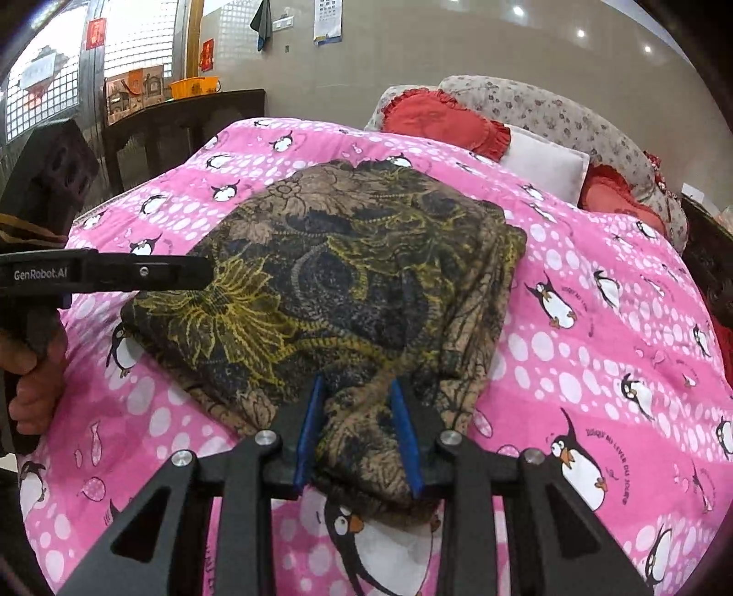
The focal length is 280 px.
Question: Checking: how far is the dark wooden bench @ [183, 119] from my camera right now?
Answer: Looks like 1.006 m.

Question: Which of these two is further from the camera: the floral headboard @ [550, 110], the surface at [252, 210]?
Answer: That's the floral headboard @ [550, 110].

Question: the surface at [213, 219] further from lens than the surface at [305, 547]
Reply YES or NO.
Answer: YES

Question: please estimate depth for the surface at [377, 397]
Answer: Somewhere near 0.113 m.

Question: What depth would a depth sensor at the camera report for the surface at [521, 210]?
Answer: The depth is 0.254 m.

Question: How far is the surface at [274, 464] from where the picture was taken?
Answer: Estimated at 0.069 m.

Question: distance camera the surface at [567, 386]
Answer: Approximately 0.137 m.

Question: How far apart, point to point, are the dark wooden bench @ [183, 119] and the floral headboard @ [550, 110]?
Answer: ~1.646 m

